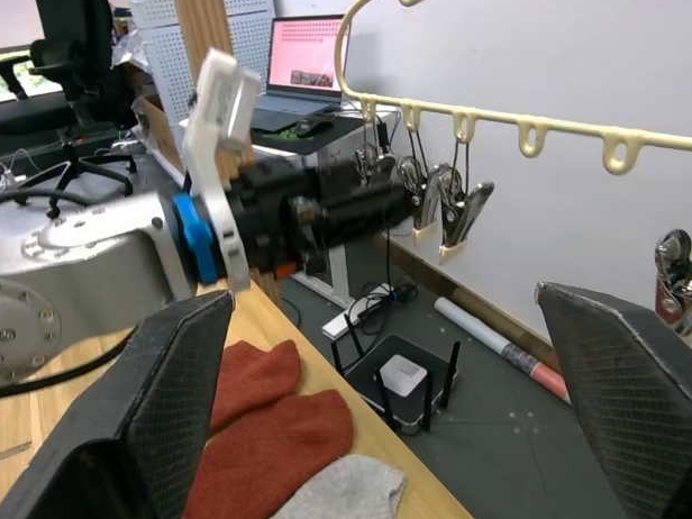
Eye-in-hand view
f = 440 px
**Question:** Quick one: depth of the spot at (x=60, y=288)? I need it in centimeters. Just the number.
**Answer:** 19

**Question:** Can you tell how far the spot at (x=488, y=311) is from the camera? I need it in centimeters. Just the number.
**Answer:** 129

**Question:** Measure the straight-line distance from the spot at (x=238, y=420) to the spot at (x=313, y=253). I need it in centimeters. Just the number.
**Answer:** 22

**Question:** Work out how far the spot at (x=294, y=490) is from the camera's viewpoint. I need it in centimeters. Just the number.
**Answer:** 32

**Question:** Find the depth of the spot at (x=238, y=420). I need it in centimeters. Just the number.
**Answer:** 38

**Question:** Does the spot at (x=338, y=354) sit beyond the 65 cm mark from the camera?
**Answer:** yep

